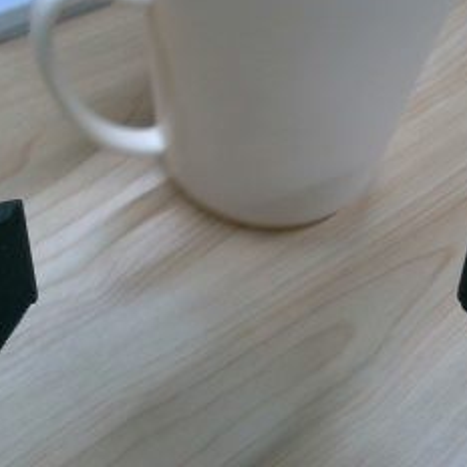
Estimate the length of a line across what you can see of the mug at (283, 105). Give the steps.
Real size ≈ 10.2 cm
Edge pixels: (61, 105), (403, 105)
Apparent size = 403 - 61 = 342 px
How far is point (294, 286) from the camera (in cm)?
14.8
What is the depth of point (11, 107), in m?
0.188
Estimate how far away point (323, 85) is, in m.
0.109
